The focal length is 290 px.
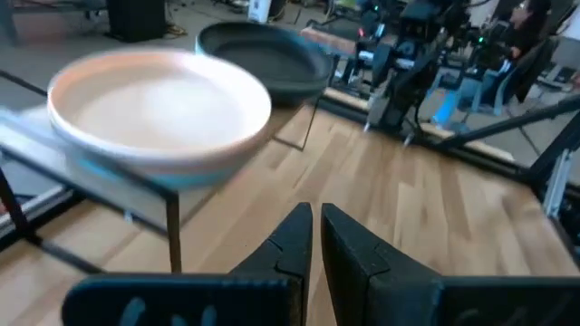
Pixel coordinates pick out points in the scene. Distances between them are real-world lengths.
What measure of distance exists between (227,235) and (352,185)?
26.0cm

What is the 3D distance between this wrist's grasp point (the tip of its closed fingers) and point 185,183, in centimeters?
15.3

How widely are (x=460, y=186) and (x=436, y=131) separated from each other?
0.225m

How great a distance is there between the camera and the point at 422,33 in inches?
18.33

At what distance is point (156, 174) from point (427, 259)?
15.80 inches

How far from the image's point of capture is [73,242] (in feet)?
1.104

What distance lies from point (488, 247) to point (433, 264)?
13.8 cm

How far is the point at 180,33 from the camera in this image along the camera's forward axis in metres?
4.141

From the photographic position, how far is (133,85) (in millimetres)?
327

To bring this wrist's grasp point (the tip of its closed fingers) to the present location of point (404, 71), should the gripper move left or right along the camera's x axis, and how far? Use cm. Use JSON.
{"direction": "right", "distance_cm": 18.3}

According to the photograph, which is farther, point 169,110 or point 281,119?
point 281,119

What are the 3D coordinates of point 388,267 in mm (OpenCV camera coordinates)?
(20, 21, 61)

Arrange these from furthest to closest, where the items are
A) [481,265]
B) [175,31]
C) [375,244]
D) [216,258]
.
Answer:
1. [175,31]
2. [481,265]
3. [216,258]
4. [375,244]

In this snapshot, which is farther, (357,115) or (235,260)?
(357,115)

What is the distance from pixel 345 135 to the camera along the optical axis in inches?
28.04

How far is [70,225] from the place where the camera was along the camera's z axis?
1.157ft

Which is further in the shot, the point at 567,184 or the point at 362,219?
the point at 567,184

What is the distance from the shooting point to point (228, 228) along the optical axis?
40.5 centimetres

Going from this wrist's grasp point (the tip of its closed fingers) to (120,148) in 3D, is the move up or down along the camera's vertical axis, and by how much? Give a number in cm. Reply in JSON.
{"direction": "up", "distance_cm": 3.1}

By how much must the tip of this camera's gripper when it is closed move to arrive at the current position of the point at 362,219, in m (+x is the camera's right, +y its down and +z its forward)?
(0.105, 0.069, 0.370)

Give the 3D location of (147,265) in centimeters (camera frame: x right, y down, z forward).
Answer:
(-16.6, 11.5, 33.4)

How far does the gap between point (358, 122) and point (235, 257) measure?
21.27 inches

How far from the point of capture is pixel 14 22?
10.113ft

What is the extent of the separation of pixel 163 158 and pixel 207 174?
1.49 inches

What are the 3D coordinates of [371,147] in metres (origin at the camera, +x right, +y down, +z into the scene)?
(0.187, -0.043, 0.693)

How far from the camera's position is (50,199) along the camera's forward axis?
1.165 feet

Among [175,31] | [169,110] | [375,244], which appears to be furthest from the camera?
[175,31]
